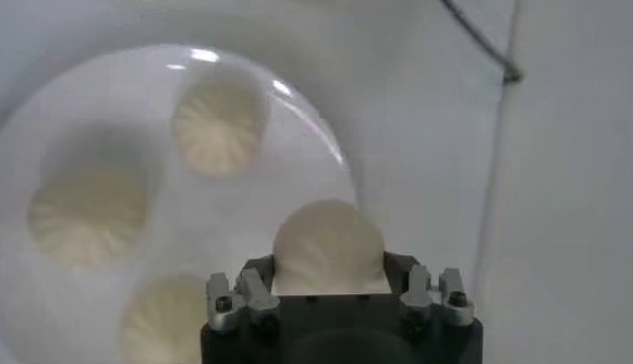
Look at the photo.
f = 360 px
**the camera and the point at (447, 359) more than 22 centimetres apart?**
No.

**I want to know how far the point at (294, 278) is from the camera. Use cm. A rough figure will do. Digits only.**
22

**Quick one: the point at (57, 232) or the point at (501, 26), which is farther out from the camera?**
point at (501, 26)

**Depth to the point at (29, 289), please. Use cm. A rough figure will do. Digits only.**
29

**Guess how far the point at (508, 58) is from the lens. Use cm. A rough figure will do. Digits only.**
46

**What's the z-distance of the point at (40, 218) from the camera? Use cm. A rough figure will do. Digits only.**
26

